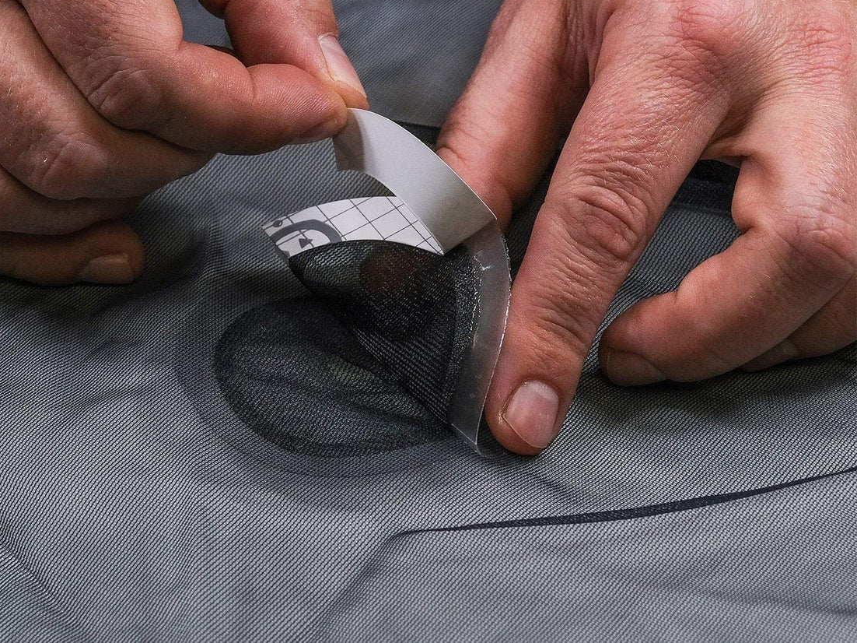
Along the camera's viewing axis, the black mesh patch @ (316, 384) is 27.6 cm out.
